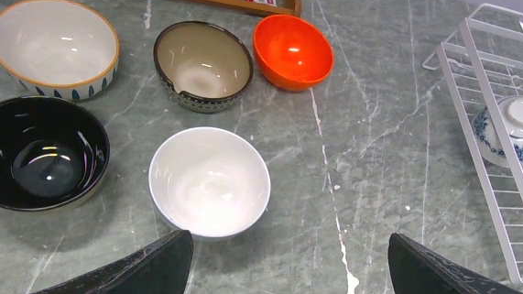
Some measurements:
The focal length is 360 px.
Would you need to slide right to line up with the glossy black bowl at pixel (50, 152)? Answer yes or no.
No.
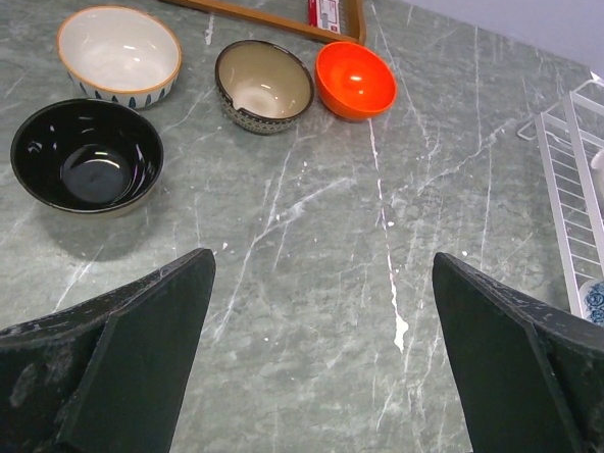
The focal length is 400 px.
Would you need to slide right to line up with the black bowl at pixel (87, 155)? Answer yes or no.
No.
